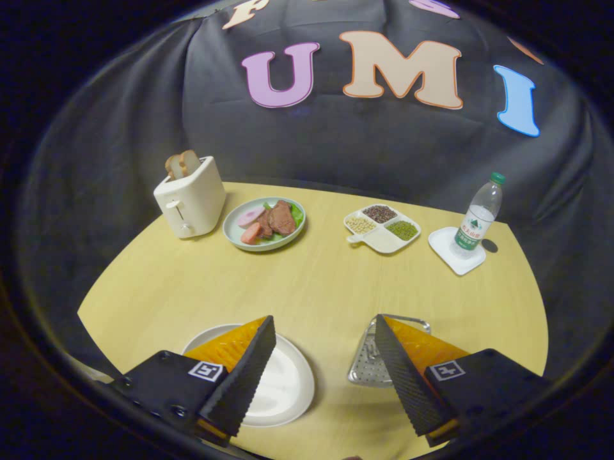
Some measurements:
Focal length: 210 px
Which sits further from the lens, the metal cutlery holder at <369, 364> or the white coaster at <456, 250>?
white coaster
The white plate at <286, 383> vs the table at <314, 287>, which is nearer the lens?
white plate
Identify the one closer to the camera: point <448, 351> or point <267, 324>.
point <448, 351>
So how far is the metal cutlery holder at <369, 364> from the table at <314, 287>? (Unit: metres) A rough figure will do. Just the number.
0.19
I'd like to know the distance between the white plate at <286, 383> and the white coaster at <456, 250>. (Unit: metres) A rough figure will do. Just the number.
0.44
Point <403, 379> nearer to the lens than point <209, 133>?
yes
